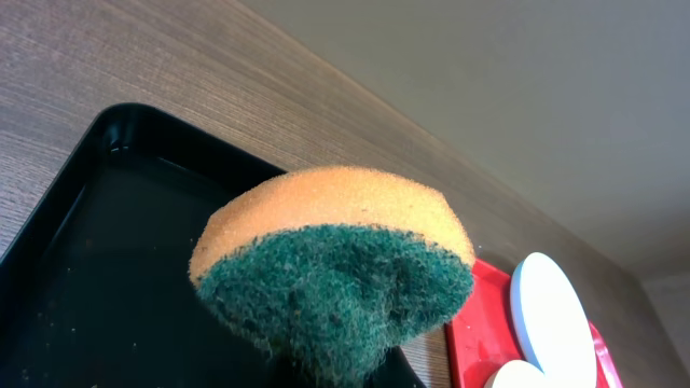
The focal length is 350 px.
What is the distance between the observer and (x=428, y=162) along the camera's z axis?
1.628 feet

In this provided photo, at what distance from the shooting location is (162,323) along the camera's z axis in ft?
0.637

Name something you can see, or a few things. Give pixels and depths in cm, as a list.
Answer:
- sponge [335,259]: 6.7 cm

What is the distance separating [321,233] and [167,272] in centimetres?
18.2

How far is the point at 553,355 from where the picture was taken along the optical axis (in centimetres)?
45.0

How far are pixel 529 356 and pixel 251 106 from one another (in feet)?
1.324

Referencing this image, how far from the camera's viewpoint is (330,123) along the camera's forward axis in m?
0.389

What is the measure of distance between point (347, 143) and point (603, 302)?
67.0cm

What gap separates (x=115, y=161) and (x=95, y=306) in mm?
89

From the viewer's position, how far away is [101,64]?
0.244 m

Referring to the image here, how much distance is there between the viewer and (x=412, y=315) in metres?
0.080

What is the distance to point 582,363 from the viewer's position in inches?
18.20

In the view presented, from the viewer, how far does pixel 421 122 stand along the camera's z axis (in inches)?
20.86

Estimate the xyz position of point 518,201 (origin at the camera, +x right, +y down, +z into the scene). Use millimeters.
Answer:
(325, 11, 657)

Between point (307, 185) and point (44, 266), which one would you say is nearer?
point (307, 185)

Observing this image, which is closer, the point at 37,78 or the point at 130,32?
the point at 37,78

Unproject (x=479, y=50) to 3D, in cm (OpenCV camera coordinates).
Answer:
(16.6, -18.0, 43.1)

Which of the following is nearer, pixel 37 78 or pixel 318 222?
pixel 318 222
